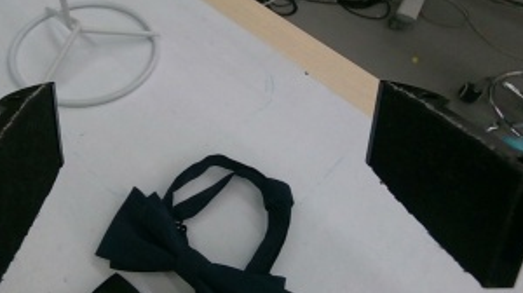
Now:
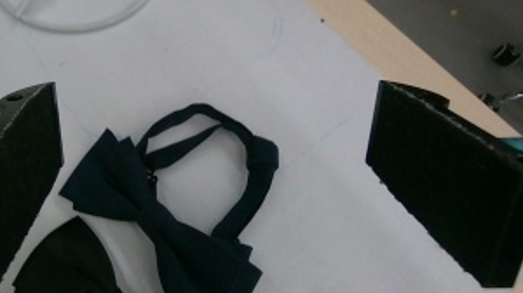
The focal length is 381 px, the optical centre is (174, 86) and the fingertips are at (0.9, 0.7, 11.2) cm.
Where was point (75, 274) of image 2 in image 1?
out of view
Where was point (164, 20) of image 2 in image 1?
[169, 86]
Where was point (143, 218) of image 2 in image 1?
[180, 265]
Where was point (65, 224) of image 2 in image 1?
[105, 282]
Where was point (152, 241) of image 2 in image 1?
[192, 286]
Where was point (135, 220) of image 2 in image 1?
[172, 269]
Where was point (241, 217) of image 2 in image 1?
[269, 253]
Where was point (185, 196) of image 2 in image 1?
[214, 242]
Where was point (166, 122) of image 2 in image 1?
[186, 175]
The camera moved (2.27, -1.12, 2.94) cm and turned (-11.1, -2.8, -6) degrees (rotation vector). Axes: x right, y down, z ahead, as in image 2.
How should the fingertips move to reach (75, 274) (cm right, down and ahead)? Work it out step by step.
In image 1: out of view, so can't triangulate
Depth ≈ 19.1 cm
Right of the camera = (x - centre x) × depth / focal length = (75 - 174) × 19.1 / 381 = -5.0 cm
Down from the camera = (y - centre y) × depth / focal length = (274 - 86) × 19.1 / 381 = 9.4 cm
From the fingertips = (right, down, depth) - fingertips = (-5.0, 9.4, 19.1) - (0.9, 0.7, 11.2) = (-5.9, 8.7, 7.9) cm
Between the fingers? no
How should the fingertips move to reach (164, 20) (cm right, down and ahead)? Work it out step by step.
In image 1: (169, 86)
Lens distortion: small
Corrected for the turn = (169, 86) rotated by (11.1, 2.8, 6) degrees = (192, 12)
Shift in x = 192 - 164 = 28 px
Pixels from centre = 192 - 174 = 18 px
Depth = (focal length × move right - pixels from centre × move ahead) / shift = (381 × 2.27 - 18 × 2.94) / 28 = (864.87 - 52.92) / 28 = 811.95 / 28 = 29.0 cm
Right of the camera = (x - centre x) × depth / focal length = (164 - 174) × 29.0 / 381 = -0.8 cm
Down from the camera = (y - centre y) × depth / focal length = (20 - 86) × 29.0 / 381 = -5.0 cm
From the fingertips = (right, down, depth) - fingertips = (-0.8, -5.0, 29.0) - (0.9, 0.7, 11.2) = (-1.7, -5.7, 17.8) cm
Between the fingers? no
